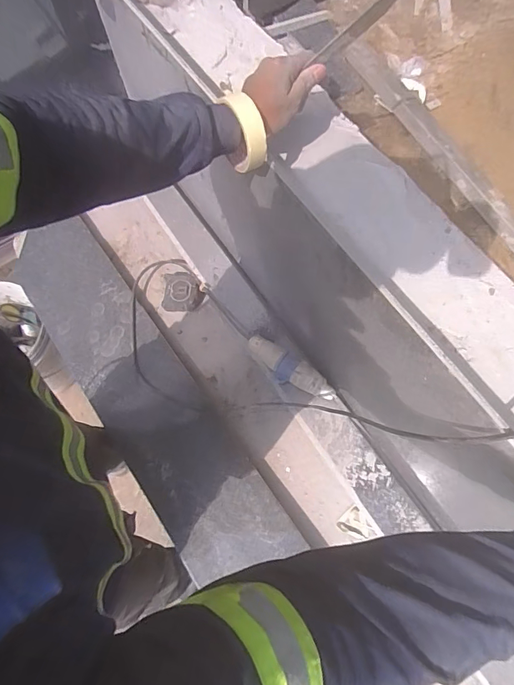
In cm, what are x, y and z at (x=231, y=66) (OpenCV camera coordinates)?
(-4.0, -43.2, 64.5)

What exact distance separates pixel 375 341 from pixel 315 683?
1.286 ft

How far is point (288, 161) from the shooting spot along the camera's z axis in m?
0.58

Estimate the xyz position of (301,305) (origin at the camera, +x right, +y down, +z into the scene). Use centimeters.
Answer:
(9.0, -7.5, 83.7)

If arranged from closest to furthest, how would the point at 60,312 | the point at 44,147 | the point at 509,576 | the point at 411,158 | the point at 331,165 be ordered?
the point at 509,576 < the point at 44,147 < the point at 331,165 < the point at 411,158 < the point at 60,312

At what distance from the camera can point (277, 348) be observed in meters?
0.82

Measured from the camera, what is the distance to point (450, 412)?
0.49 metres

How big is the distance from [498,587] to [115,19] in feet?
3.18

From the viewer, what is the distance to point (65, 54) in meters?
1.25

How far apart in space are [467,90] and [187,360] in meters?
0.76

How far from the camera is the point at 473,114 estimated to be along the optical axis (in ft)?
2.49

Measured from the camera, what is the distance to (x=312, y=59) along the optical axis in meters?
0.47

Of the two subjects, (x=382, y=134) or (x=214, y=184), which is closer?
(x=382, y=134)

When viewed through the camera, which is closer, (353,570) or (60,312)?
(353,570)

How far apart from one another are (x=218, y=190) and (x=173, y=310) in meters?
0.28

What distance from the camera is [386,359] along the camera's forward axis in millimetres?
554

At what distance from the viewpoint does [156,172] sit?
461 mm

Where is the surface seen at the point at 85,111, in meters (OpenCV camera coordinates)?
(-0.169, -0.228, 0.405)

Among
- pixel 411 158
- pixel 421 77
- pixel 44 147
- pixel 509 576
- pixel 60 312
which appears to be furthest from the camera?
pixel 60 312

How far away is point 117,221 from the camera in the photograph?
41.30 inches

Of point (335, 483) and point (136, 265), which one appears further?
point (136, 265)

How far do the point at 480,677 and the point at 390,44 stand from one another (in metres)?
1.17

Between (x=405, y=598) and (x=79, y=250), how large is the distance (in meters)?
0.99
